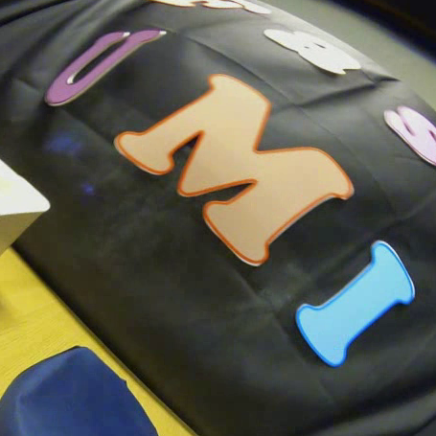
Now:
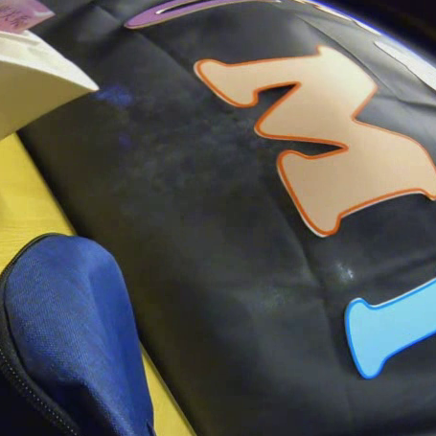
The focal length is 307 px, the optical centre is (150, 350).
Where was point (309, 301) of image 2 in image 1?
[263, 318]
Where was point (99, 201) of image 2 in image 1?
[78, 280]
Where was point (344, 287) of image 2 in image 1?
[289, 299]
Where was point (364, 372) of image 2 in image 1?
[331, 362]
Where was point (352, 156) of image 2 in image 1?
[262, 188]
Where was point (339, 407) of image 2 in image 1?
[319, 396]
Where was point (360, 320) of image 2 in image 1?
[311, 322]
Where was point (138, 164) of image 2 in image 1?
[99, 244]
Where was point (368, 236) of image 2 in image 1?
[296, 249]
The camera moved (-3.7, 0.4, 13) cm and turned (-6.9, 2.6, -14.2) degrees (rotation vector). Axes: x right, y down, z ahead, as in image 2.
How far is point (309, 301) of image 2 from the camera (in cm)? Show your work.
Same point in image 1: (263, 318)
Lens distortion: too large to triangulate
Depth by eye ≈ 41.4 cm
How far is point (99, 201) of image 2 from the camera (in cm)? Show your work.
Same point in image 1: (78, 280)
Lens distortion: too large to triangulate
Depth by eye ≈ 42.2 cm
